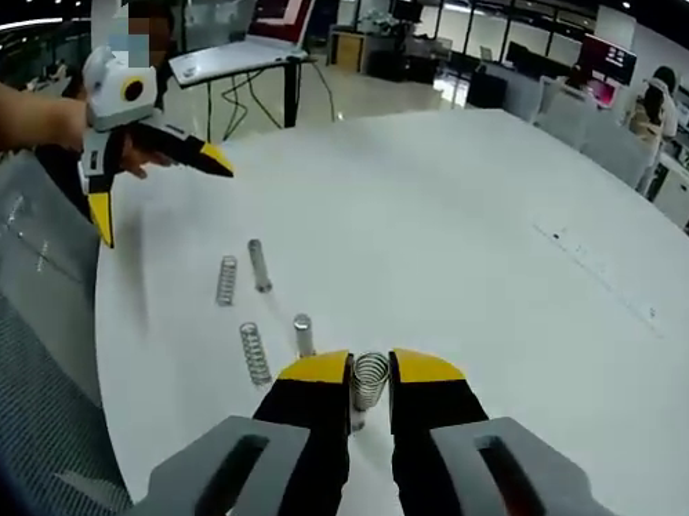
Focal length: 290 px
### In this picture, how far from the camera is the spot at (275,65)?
About 46.2 cm from the camera.

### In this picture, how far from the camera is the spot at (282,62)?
About 46.3 cm from the camera.

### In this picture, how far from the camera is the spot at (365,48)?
About 367.9 cm from the camera.

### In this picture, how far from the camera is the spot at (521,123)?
About 80.9 cm from the camera.

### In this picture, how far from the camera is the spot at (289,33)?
About 46.7 cm from the camera.

